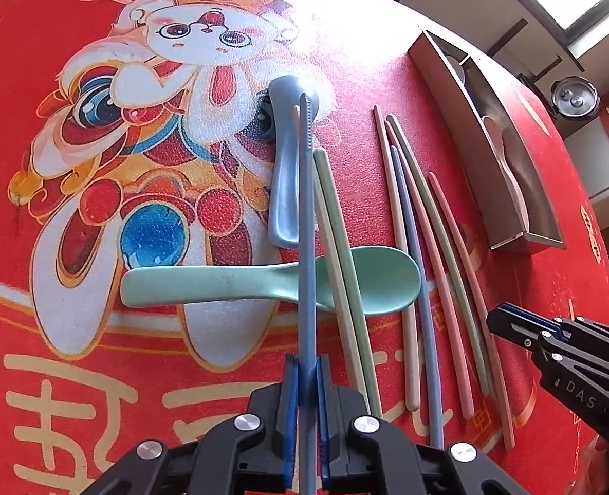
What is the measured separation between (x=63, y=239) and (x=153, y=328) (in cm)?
6.7

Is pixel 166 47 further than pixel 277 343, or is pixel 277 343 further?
pixel 166 47

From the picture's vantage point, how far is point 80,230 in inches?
5.11

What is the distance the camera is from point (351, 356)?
0.14 m

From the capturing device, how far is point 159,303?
0.397 feet

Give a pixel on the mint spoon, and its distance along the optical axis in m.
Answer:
(266,285), 0.135 m

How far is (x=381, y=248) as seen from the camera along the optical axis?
6.45 inches

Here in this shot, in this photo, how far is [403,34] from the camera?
354 mm

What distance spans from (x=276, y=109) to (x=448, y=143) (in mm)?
174

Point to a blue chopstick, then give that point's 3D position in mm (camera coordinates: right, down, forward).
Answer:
(306,246), at (1, 0, 124)

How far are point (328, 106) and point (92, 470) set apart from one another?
0.27m

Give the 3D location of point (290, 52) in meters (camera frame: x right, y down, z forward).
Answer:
(-0.012, -0.170, 0.238)

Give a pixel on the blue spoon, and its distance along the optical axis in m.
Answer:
(284, 170), 0.177 m

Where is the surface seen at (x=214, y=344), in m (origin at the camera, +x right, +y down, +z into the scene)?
(-0.041, 0.043, 0.135)

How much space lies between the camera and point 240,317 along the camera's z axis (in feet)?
0.47

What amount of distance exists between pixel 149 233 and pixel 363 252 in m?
0.11

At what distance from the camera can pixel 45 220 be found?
123 mm

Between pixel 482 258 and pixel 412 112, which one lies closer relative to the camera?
pixel 482 258

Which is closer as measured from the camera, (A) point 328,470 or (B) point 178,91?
(A) point 328,470

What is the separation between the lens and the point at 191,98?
0.18 metres
